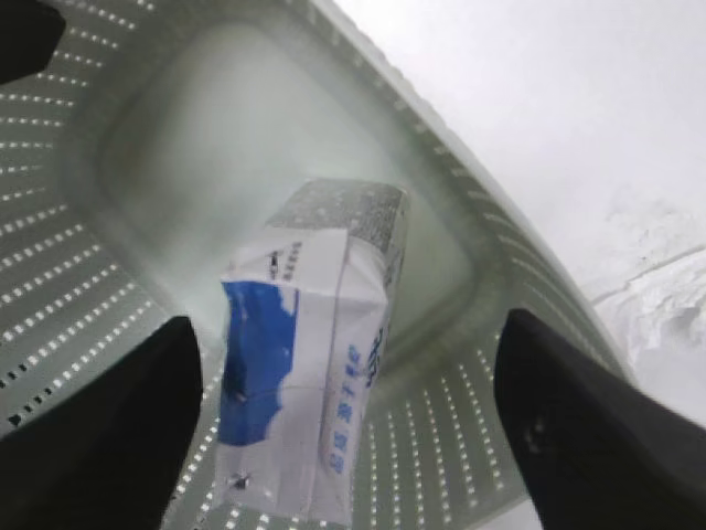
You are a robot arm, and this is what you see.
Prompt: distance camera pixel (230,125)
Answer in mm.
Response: 256

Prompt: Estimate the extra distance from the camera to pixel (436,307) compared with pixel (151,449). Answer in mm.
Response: 171

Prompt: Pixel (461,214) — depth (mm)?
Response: 257

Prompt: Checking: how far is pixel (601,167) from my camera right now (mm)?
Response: 248

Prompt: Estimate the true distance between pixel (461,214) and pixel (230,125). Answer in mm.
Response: 118

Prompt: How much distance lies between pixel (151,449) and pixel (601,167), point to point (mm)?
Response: 223

